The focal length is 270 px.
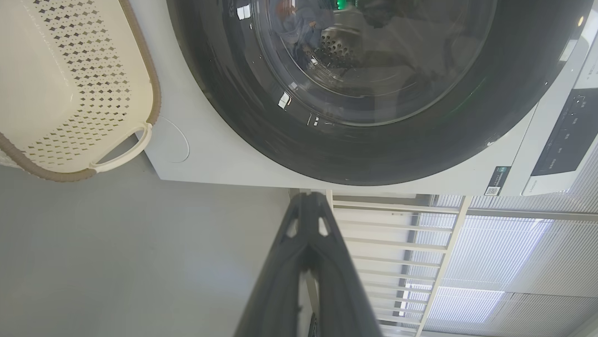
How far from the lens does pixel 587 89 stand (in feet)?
0.976

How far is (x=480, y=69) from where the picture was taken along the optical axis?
0.311 m

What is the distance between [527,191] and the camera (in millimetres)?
413

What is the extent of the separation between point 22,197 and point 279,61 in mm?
393

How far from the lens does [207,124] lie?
0.470 m

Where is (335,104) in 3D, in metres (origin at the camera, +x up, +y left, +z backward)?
(0.097, -0.057, -0.411)

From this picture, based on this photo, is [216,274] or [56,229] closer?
[56,229]

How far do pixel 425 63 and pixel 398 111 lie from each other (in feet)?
0.242

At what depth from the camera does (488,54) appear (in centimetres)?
30.1

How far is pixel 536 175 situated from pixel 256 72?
1.466ft

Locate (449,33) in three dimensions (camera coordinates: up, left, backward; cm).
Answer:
(17.2, -19.2, -32.2)

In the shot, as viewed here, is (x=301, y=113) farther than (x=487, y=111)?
Yes

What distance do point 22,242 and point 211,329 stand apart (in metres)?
0.618

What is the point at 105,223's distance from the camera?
497 mm

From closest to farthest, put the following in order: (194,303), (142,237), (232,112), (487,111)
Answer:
(487,111)
(232,112)
(142,237)
(194,303)

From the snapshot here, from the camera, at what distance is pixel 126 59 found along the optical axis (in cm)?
40.2

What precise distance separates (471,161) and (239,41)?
1.245 feet

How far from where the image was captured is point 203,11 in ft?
1.049

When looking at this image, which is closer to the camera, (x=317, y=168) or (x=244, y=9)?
(x=244, y=9)

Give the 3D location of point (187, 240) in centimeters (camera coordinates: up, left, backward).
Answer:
(-18.6, 28.5, -73.3)

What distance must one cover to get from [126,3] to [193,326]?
764 millimetres

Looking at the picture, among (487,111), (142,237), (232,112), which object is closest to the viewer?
(487,111)

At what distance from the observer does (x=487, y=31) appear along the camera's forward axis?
0.295m
